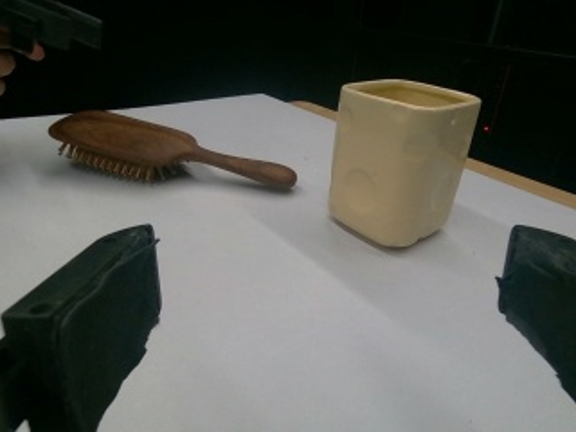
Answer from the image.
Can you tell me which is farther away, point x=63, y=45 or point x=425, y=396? point x=63, y=45
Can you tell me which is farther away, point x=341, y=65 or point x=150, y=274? point x=341, y=65
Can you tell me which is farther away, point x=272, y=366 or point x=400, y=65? point x=400, y=65
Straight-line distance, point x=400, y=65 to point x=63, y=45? 141.4 cm
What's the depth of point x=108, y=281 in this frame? 6.9 cm
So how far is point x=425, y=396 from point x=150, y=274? 15.8 cm
